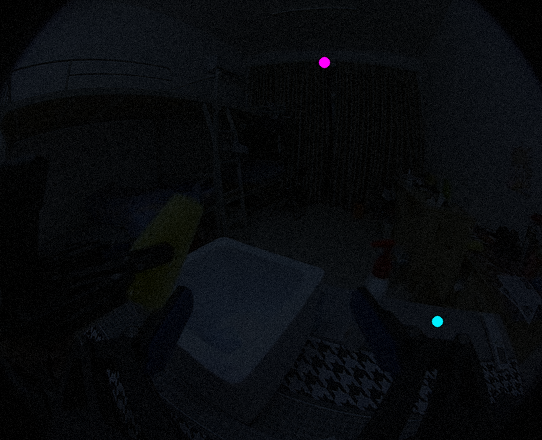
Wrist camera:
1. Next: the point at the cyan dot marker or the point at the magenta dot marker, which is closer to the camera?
The point at the cyan dot marker is nearer.
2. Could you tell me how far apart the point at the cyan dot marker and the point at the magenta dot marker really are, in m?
I'd say 4.13 m.
